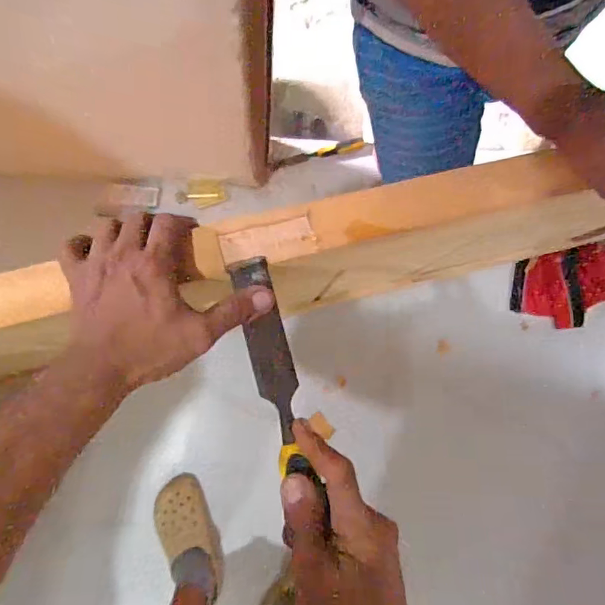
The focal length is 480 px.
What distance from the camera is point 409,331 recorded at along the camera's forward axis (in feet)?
3.92

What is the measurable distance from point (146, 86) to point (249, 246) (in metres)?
0.87

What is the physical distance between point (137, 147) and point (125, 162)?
47 millimetres

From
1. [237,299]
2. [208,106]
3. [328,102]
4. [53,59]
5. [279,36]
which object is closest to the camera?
[237,299]

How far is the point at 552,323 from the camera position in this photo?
4.065 feet

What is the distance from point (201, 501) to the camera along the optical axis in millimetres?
1133

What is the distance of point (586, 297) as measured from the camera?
1230mm

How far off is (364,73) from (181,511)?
0.97 m

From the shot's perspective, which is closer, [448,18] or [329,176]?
[448,18]

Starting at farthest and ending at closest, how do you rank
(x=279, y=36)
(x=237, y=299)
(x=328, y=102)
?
1. (x=279, y=36)
2. (x=328, y=102)
3. (x=237, y=299)

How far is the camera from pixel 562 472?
1.15 m

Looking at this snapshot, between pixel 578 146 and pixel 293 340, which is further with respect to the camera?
pixel 293 340

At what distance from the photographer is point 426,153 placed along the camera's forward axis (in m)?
0.64

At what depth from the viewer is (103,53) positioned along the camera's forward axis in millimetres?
1000

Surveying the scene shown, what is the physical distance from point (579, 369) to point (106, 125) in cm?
128.5

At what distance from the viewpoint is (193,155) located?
3.884ft

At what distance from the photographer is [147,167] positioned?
1173mm

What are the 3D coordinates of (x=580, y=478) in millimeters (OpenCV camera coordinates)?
(633, 398, 1131)

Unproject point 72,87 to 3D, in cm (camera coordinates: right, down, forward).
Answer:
(-49.7, -46.5, 101.3)

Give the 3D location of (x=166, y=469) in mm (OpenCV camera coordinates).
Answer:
(-332, 402, 1194)

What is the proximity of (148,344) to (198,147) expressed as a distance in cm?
95.0

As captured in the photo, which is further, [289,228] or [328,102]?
[328,102]

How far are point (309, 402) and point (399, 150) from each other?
750mm
